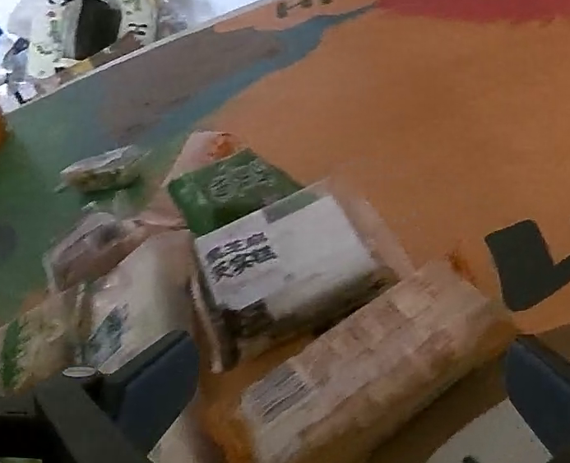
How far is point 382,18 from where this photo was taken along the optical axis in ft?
1.356

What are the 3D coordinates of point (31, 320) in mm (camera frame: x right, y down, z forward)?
(-117, 42, 265)

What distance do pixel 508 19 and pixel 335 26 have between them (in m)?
0.133

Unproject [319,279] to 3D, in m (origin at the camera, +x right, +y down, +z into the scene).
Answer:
(0.012, 0.017, 0.213)

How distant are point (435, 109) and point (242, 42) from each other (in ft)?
0.737

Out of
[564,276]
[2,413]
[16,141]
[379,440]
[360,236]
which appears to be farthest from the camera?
[16,141]

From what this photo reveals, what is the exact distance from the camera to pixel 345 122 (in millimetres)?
329

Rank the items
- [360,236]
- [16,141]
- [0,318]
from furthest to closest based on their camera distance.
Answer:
[16,141] > [0,318] > [360,236]

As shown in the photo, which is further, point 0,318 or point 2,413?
point 0,318

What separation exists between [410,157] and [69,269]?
175 millimetres

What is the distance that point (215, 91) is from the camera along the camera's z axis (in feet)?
1.387

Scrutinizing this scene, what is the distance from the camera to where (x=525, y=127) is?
0.875 ft

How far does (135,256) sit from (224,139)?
9.4 centimetres

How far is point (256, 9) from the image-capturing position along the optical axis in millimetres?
531

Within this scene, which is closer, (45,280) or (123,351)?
(123,351)

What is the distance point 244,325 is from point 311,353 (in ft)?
0.105

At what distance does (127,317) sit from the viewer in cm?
22.4

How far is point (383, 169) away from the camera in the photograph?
0.937 feet

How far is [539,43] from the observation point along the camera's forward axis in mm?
316

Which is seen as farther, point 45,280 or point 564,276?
point 45,280

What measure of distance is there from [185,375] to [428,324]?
0.081 meters

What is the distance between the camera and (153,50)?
0.549 meters

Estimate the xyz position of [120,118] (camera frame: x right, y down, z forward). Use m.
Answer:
(-0.128, -0.085, 0.458)
